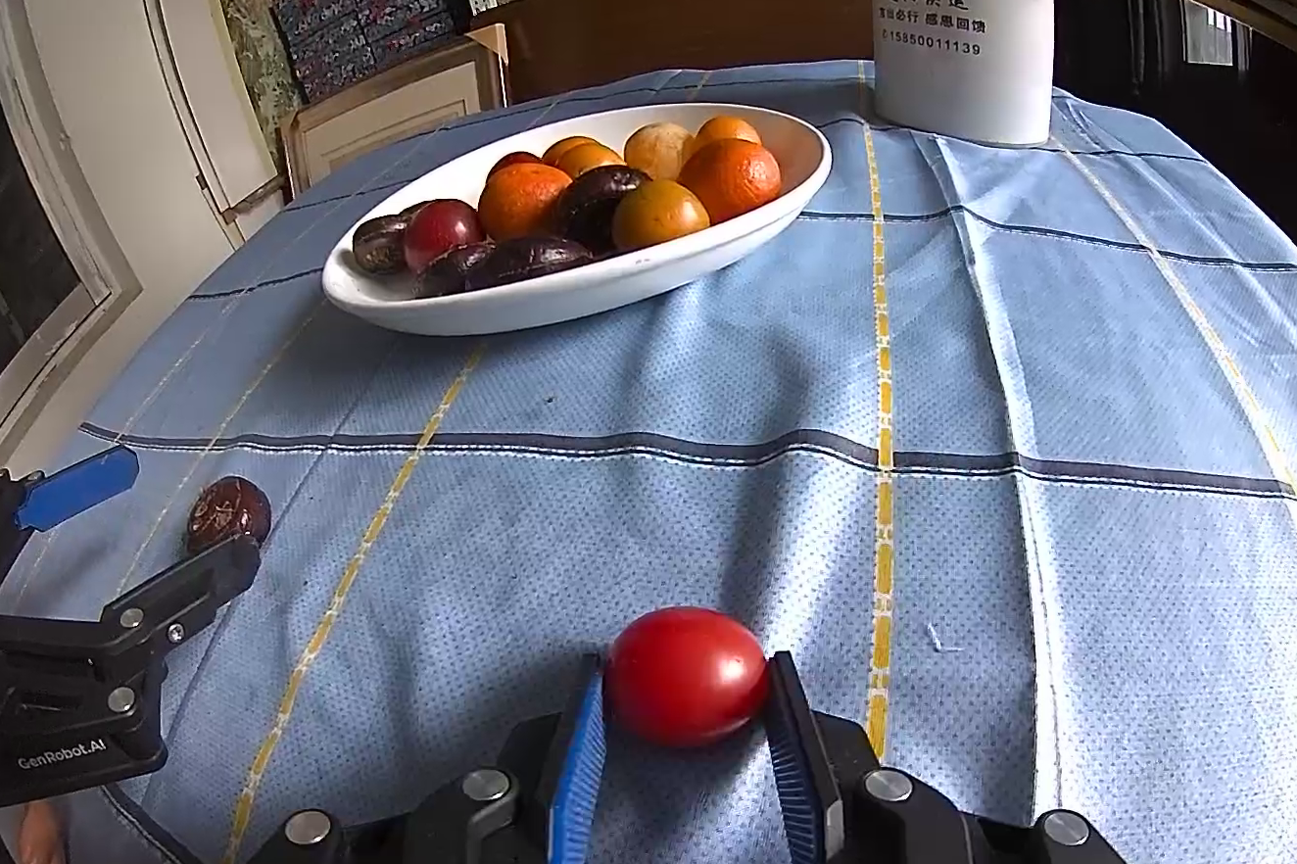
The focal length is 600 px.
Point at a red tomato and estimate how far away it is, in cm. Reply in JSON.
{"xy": [685, 676], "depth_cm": 10.9}
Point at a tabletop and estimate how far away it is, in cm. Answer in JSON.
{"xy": [1078, 361], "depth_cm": 17.7}
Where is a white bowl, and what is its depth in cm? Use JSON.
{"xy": [578, 299], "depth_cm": 19.2}
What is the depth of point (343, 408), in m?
0.23
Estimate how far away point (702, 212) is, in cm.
20.5
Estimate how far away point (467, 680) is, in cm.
13.9
